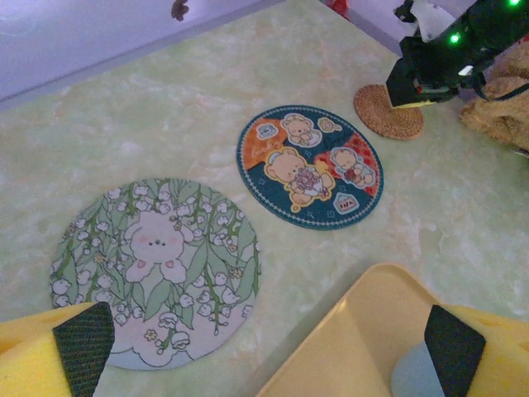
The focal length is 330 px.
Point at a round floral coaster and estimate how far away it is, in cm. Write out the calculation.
Location: (164, 250)
Edge pixels: (94, 202), (225, 340)
Apparent span = sqrt((225 - 94)**2 + (340 - 202)**2) = 190 px
True span ~ 17.7 cm
Depth = focal length * true span / apparent span = 330 * 17.7 / 190 = 30.7 cm
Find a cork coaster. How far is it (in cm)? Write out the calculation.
Location: (402, 124)
Edge pixels: (356, 94), (419, 135)
Apparent span = sqrt((419 - 356)**2 + (135 - 94)**2) = 75 px
True span ~ 10.6 cm
Depth = focal length * true span / apparent span = 330 * 10.6 / 75 = 46.6 cm
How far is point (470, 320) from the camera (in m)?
0.08
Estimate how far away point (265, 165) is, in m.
0.37
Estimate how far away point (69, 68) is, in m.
0.40
